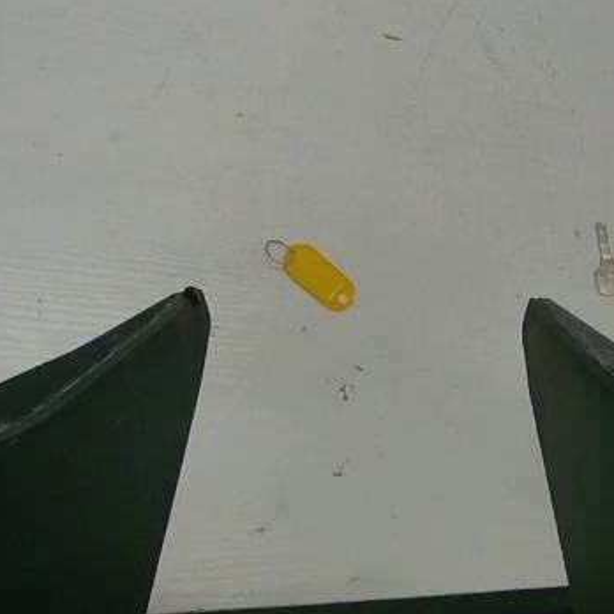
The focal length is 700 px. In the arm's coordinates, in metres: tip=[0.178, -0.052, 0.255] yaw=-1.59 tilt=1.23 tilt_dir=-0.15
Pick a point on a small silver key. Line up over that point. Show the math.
Small silver key: pixel (609, 276)
Going straight down, the gripper lands at: (211, 394)
Gap right in the picture ≈ 0.259 m
Gap up in the picture ≈ 0.091 m
Picture right, in the arm's axes = (cos(yaw), sin(yaw)) = (cos(-1.59), sin(-1.59)) = (-0.019, -1.000)
Picture up, in the arm's axes = (-sin(yaw), cos(yaw)) = (1.000, -0.019)
Move = gap right × picture right + gap up × picture up = 0.259 × (-0.019, -1.000) + 0.091 × (1.000, -0.019) = (0.086, -0.261) m
New position = tip + move = (0.178, -0.052) + (0.086, -0.261) = (0.264, -0.313) m
Length of the move = √(0.086² + (-0.261)²) = 0.275 m
Already lined up (within 0.02 m)? 0.275 ≥ 0.02, so no
